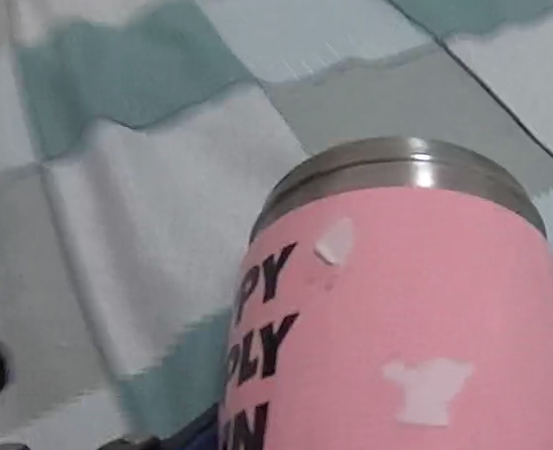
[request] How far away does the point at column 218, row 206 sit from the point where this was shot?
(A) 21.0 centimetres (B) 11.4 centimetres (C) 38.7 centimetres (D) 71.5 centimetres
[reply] A
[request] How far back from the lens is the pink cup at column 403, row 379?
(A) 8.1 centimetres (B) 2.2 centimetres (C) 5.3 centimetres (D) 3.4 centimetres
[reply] A
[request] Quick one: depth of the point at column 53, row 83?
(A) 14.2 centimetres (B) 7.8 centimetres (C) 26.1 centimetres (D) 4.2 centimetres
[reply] C
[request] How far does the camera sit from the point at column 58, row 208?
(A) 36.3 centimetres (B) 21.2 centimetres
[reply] B
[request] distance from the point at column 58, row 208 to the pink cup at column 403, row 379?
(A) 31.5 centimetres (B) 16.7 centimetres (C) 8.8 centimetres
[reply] B
